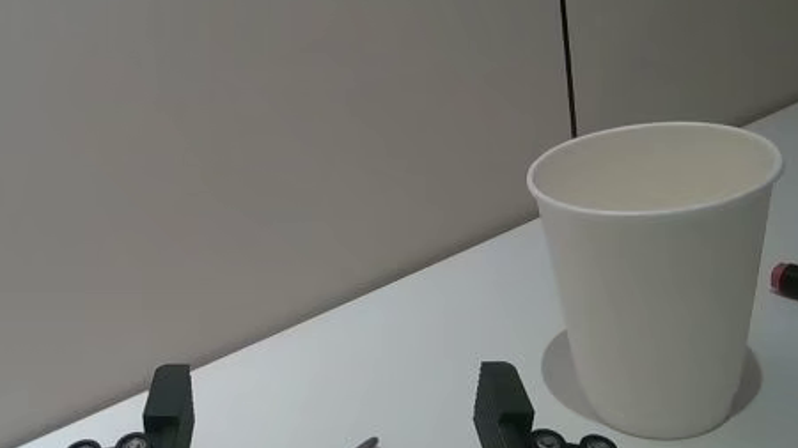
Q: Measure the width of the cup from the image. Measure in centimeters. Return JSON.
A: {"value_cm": 7.8}
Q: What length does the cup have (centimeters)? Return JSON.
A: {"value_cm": 12.9}
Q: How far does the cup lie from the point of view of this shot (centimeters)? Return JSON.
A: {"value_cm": 26.3}
